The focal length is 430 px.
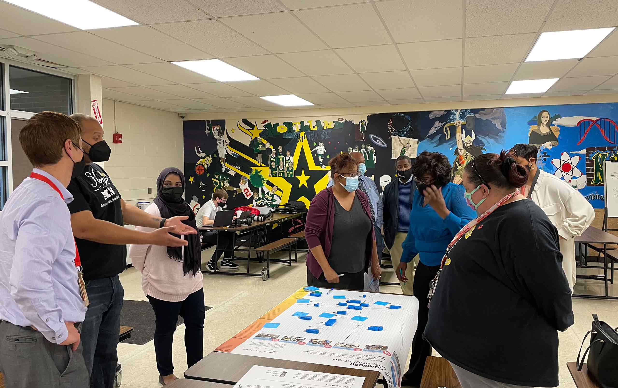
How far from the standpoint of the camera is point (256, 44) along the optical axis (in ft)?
13.6

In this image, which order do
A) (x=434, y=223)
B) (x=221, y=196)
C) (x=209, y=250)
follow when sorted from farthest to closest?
(x=209, y=250) → (x=221, y=196) → (x=434, y=223)

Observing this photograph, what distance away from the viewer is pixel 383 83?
20.1ft

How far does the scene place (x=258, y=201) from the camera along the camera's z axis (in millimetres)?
9188

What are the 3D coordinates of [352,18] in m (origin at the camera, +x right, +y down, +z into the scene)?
(0.35, -1.40, 3.44)

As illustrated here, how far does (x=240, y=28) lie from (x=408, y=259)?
92.7 inches

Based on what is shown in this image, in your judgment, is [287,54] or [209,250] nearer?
[287,54]

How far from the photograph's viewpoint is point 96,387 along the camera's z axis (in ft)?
7.80

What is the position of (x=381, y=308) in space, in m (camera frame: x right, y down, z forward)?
(0.40, 0.63, 2.39)

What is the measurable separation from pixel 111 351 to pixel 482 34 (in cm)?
378

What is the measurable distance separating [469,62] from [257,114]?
5.07 meters

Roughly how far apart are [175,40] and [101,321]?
2705 millimetres

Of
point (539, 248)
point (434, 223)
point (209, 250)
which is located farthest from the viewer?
point (209, 250)

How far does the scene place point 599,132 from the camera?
733 cm

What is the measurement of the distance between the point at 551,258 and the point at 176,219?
167 centimetres

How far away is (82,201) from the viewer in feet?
6.77

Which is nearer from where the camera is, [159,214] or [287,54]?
[159,214]

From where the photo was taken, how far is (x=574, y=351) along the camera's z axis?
374 centimetres

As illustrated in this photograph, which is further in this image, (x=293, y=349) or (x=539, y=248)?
(x=293, y=349)

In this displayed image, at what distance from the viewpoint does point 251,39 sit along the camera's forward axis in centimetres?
400

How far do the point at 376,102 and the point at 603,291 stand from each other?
4565mm

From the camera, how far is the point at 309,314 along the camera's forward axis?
2.29m

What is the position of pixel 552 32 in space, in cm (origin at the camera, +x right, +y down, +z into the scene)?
(215, -143, 382)
